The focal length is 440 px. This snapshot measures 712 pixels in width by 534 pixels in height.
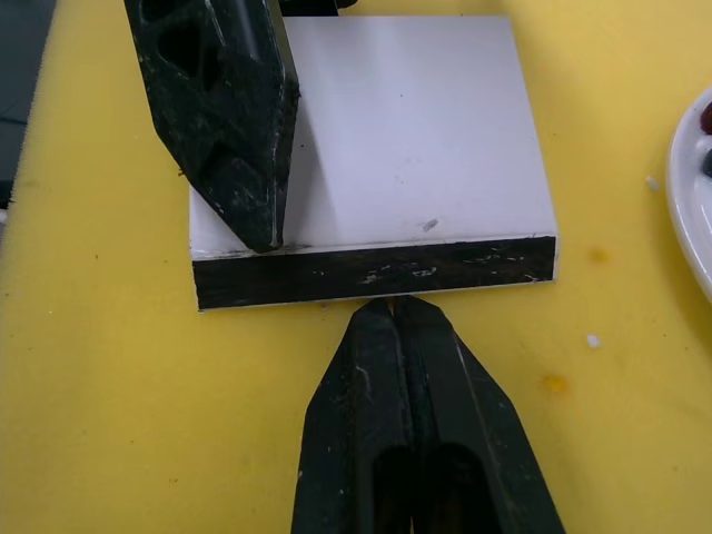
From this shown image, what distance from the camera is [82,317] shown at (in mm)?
103

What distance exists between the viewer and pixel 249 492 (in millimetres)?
90

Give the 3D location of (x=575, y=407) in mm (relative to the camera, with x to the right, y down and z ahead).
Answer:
(51, 31, 101)

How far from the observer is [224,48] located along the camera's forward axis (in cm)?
7.1

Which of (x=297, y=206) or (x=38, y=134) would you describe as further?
(x=38, y=134)

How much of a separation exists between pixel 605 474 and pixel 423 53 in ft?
0.35

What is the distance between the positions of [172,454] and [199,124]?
2.65 inches

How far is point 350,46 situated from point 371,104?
0.02 meters

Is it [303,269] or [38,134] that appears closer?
[303,269]

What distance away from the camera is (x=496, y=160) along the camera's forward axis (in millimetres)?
104

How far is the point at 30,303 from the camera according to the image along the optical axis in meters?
0.10

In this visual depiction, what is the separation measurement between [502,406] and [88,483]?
83 mm

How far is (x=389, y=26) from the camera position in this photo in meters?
0.11

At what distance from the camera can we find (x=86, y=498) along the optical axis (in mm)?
88

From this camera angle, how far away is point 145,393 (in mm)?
97

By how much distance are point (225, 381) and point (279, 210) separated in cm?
4.1

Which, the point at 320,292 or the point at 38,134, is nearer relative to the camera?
the point at 320,292

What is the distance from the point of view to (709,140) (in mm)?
116

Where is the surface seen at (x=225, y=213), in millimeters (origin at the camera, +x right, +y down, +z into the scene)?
(-25, -12, 86)

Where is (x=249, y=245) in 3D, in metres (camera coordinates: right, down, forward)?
(-0.021, -0.005, 0.088)

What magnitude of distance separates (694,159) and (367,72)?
0.09 metres
